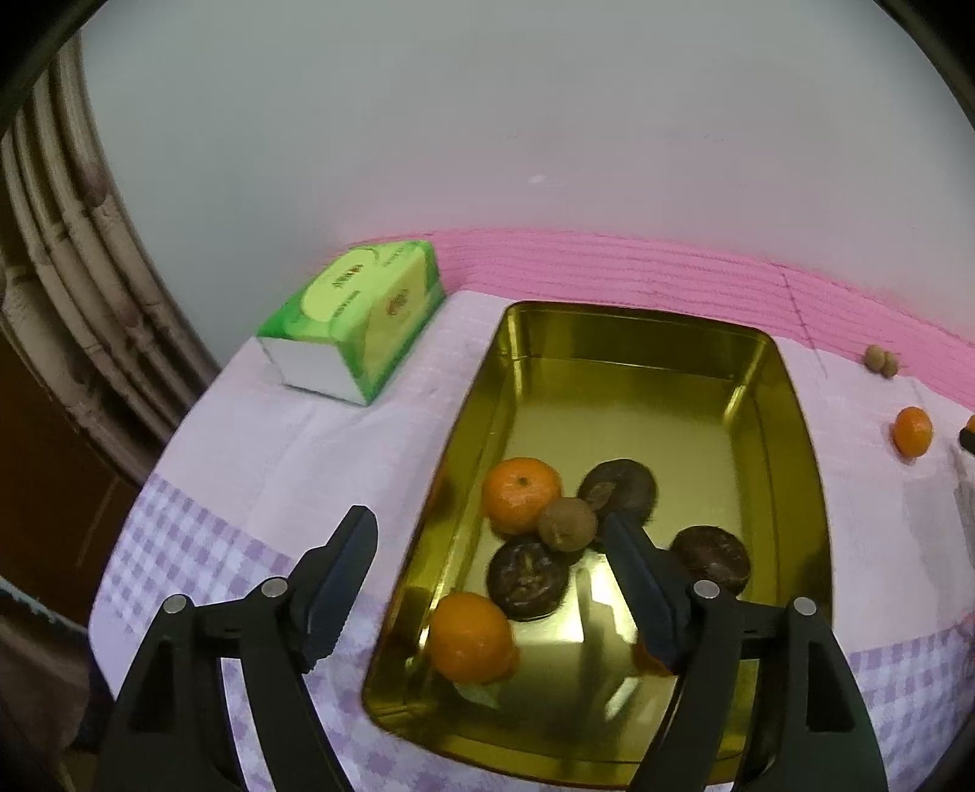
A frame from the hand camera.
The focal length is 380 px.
If someone meant to list the small brown fruit at (567, 525) and the green tissue pack from right to left but mistakenly went left to right, which would they name first, the small brown fruit at (567, 525) or the green tissue pack?
a) the small brown fruit
b) the green tissue pack
b
If pixels are streamed from the bottom row upward, does the dark round fruits arrive after the green tissue pack?
a) yes
b) no
b
Asked which side of the mandarin at (520, 495) the green tissue pack is on, which answer would be a lie, right or left?
a) right
b) left
a
On which side should I place a label so it sits over the gold tin at (785, 389), left or right?
a) right
b) left
a
Suppose you list the objects from nearest to farthest relative to the camera. Is the small brown fruit at (567, 525) listed earlier than the green tissue pack?
a) no
b) yes
b
